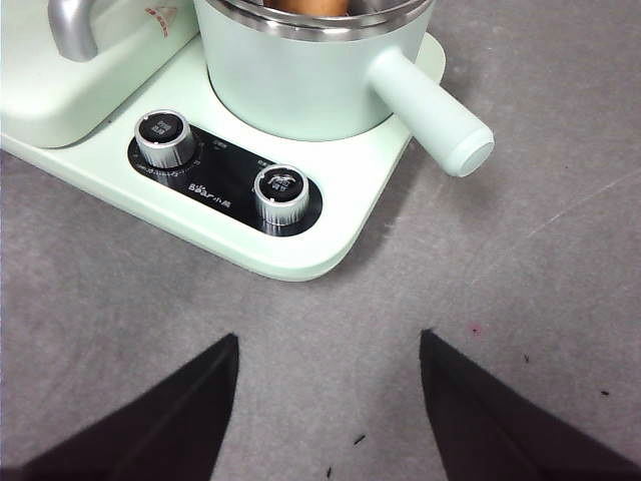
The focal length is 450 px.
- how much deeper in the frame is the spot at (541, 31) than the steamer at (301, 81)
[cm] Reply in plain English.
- About 21.7 centimeters.
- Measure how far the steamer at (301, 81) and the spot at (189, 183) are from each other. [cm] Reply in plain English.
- roughly 9.5 centimeters
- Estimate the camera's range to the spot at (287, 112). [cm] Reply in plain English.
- Maybe 29.2 centimeters.
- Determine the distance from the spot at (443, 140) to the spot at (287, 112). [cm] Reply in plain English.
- ~10.5 centimeters
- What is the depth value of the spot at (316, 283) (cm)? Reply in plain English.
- 32.1 centimeters.
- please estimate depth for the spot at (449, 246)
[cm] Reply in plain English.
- The camera is 34.4 centimeters from the spot at (449, 246).
